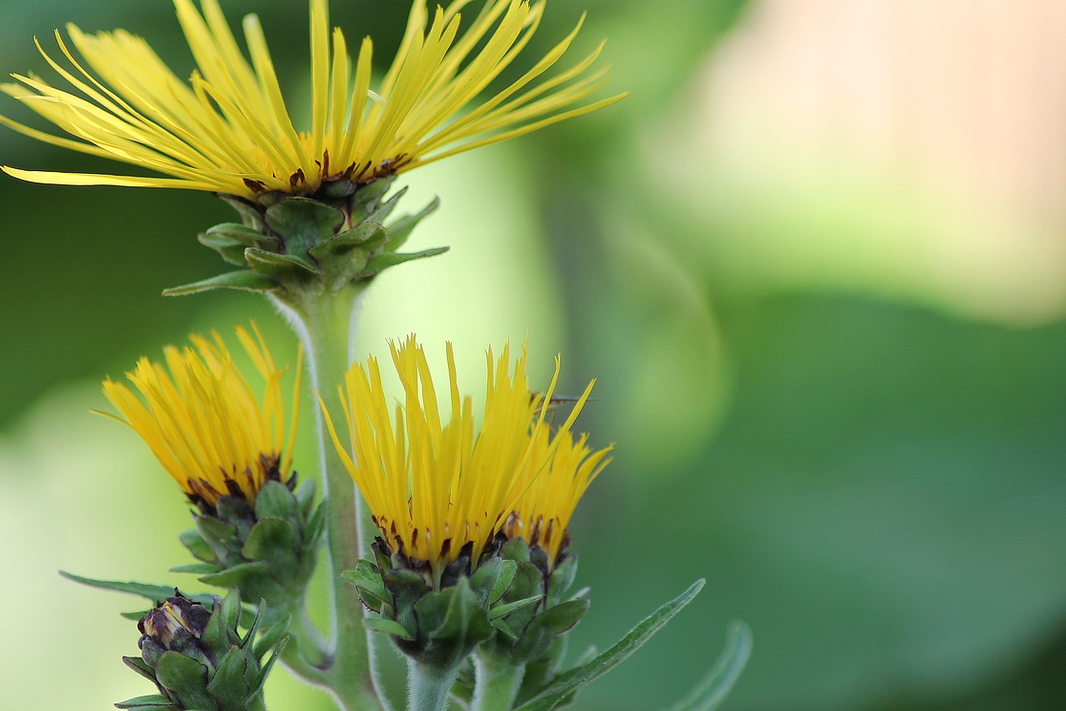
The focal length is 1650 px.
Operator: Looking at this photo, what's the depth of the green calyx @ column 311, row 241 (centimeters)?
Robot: 19.2 centimeters.
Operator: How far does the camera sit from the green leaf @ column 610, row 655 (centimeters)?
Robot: 18.2 centimeters.
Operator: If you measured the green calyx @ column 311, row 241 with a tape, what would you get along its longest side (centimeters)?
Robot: 3.3 centimeters.
